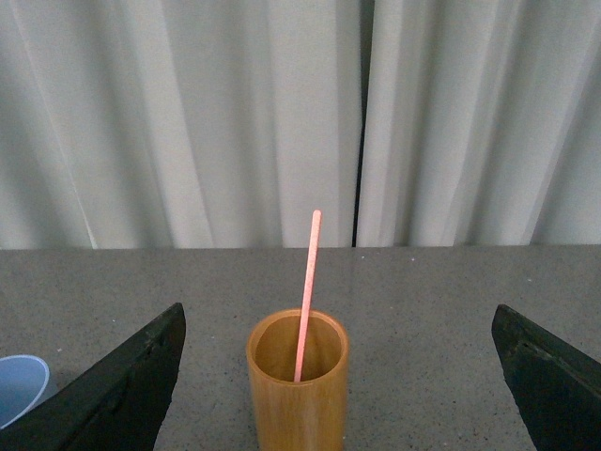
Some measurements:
Robot, how far forward along the approach axis is the blue cup near 28,384 from your fingertips? Roughly is fine.
=> 6 inches along the approach axis.
Is the blue cup near 28,384 to the gripper's left or to its right?
=> My answer: left.
For the blue cup near 28,384, give the up-or-down offset from the gripper's boresight in the wrist image. Roughly is fine.
=> I'd say 9 inches down.
